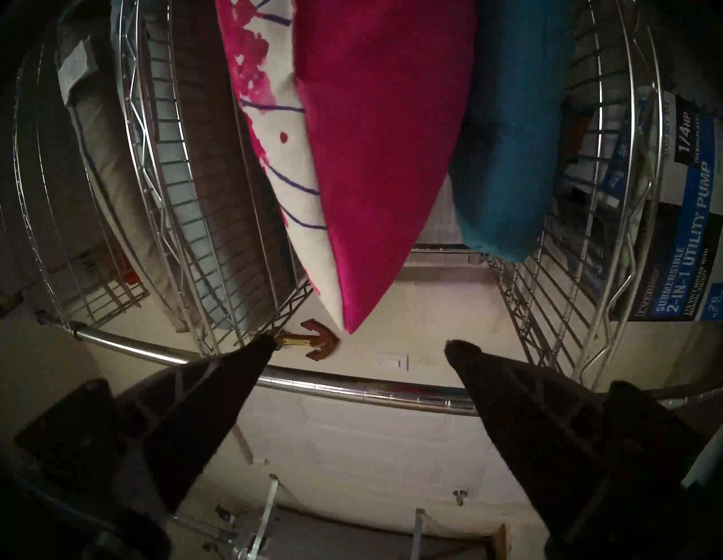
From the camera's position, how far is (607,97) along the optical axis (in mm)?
153

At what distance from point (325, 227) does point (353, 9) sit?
0.103 m

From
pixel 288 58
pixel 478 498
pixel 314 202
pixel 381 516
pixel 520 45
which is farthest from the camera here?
pixel 381 516

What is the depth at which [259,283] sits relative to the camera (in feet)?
1.287

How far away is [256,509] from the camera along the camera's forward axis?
161.7 centimetres

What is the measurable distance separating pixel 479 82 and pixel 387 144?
139 millimetres

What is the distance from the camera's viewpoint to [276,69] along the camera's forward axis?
0.109m

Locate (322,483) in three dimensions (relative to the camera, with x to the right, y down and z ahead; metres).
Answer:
(-0.198, 1.123, 1.385)

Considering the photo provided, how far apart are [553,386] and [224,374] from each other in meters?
0.097

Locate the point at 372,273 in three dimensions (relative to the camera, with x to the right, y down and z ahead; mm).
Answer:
(8, -3, 167)

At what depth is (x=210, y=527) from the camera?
146.3cm

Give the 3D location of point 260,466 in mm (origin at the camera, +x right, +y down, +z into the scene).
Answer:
(-578, 1104, 1470)

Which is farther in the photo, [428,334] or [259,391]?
[259,391]

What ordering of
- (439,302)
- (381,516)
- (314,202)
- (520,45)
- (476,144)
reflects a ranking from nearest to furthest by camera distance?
(314,202), (520,45), (476,144), (439,302), (381,516)

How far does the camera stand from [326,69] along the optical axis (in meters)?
0.111

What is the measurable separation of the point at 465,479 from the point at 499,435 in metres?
1.416

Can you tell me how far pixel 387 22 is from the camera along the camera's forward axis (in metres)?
0.110

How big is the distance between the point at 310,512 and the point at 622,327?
82.30 inches

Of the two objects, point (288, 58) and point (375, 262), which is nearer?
point (288, 58)

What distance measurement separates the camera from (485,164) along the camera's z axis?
0.246m

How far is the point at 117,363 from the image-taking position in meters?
1.434

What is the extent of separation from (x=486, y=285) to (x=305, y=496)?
164.4 cm

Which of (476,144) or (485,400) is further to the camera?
(476,144)
